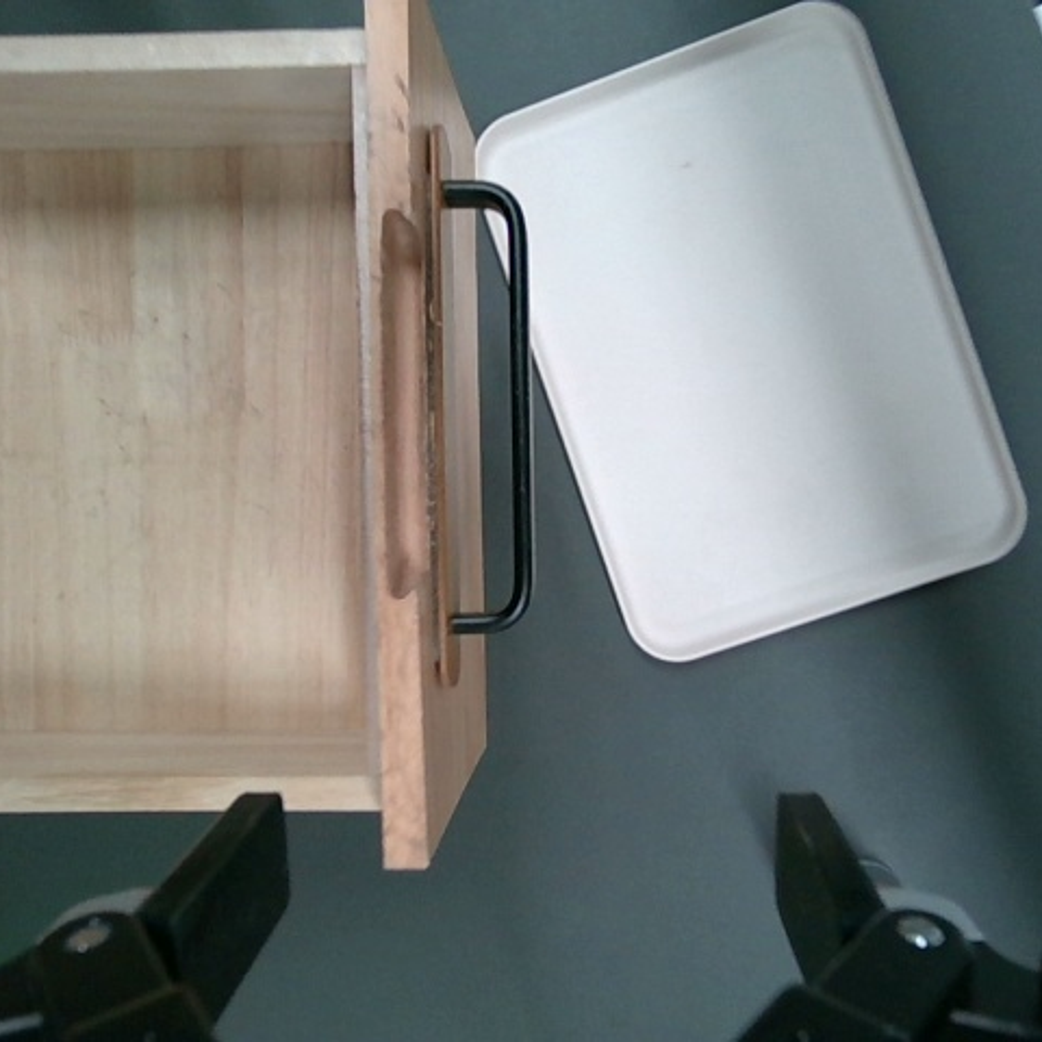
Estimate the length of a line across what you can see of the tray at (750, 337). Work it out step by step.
True size: about 38.7 cm
Edges: (654, 61), (841, 609)
Size in the image = sqrt((841 - 654)^2 + (609 - 61)^2) = 579 px
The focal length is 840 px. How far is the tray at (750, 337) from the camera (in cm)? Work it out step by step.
Distance = focal length * true size / size in the image = 840 * 38.7 / 579 = 56.1 cm
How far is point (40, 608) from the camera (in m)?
0.378
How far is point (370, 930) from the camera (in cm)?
59.2
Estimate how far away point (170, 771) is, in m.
0.317
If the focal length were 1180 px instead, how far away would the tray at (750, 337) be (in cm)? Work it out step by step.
Distance = focal length * true size / size in the image = 1180 * 38.7 / 579 = 78.9 cm
